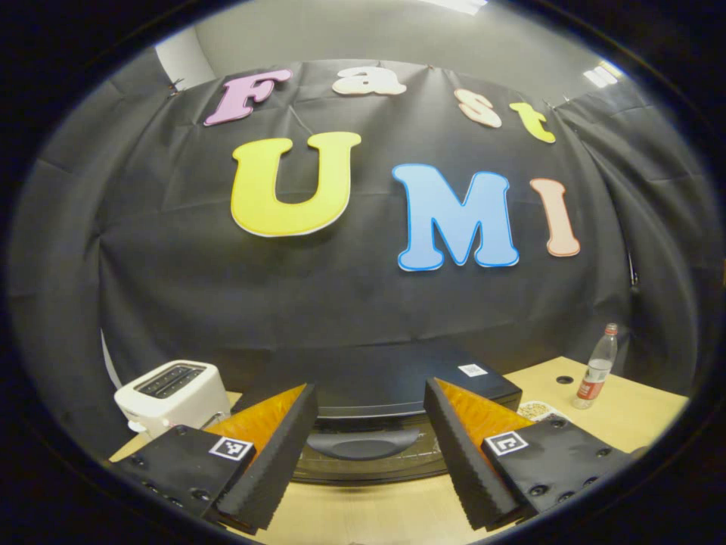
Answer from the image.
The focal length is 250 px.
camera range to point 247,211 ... 21.7 in.
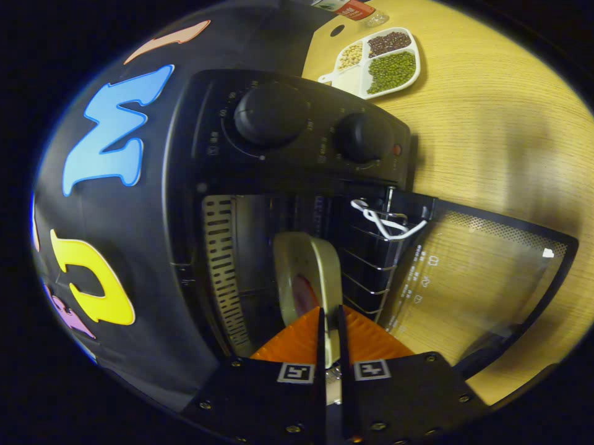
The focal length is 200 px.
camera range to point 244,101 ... 2.9 in.
